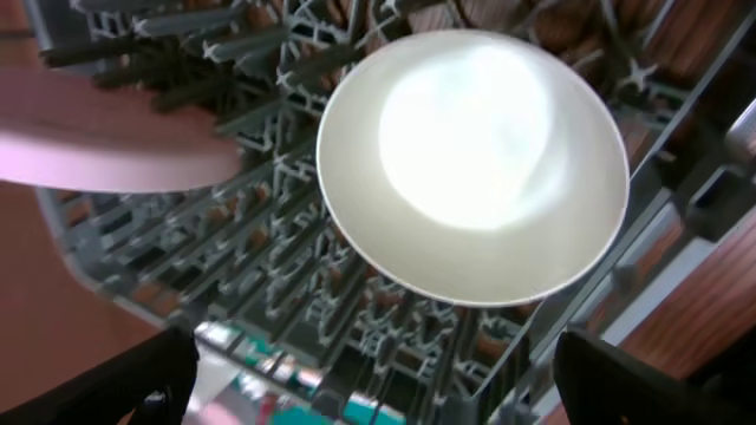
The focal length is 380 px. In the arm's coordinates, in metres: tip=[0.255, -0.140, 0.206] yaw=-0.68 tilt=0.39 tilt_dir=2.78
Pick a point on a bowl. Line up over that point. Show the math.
Bowl: pixel (474, 165)
Where the gripper would land: (464, 163)
Offset right in the image ≈ 0.004 m
Offset up in the image ≈ 0.000 m
Image right, in the arm's axes = (cos(yaw), sin(yaw)) = (cos(-0.68), sin(-0.68)) = (0.778, -0.629)
Image up, in the arm's axes = (-sin(yaw), cos(yaw)) = (0.629, 0.778)
Move = offset right * image right + offset up * image up = 0.004 * (0.778, -0.629) + 0.000 * (0.629, 0.778) = (0.003, -0.003) m
New position = tip + move = (0.255, -0.140) + (0.003, -0.003) = (0.258, -0.143) m
Length of the move = sqrt(0.003^2 + (-0.003)^2) = 0.004 m
Lined up before the move (within 0.02 m)? 0.004 < 0.02, so yes
